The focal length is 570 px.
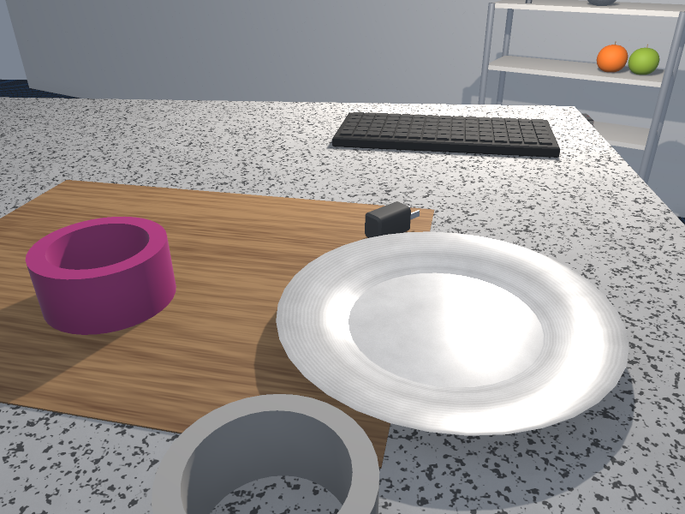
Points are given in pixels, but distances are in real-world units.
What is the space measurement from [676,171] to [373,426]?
2572mm

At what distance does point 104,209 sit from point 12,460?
1.138ft

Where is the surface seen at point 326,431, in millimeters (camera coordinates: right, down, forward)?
(-8, 86, 283)

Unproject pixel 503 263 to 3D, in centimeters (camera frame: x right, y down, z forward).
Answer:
(13.6, 0.5, 48.7)

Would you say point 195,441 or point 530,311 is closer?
point 195,441

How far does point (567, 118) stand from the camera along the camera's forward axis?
35.64 inches

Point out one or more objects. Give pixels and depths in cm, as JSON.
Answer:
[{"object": "charger", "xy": [389, 219], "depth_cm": 53.7}, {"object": "keyboard", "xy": [448, 134], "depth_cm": 78.8}, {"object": "plate", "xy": [452, 333], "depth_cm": 41.4}]

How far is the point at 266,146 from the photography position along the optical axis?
80.5 cm

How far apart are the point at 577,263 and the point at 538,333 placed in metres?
0.129

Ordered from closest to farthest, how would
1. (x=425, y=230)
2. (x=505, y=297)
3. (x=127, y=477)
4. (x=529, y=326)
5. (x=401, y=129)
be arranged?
(x=127, y=477) < (x=529, y=326) < (x=505, y=297) < (x=425, y=230) < (x=401, y=129)

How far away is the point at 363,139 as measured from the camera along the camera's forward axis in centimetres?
78.5

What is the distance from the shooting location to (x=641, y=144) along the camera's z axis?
167.3 cm

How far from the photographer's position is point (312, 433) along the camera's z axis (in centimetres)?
29.1

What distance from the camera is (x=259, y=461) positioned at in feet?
1.002

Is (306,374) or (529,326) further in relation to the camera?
(529,326)

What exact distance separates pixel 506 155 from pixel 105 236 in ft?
1.682

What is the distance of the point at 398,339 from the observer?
1.341 feet

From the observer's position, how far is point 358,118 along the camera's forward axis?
85.9cm
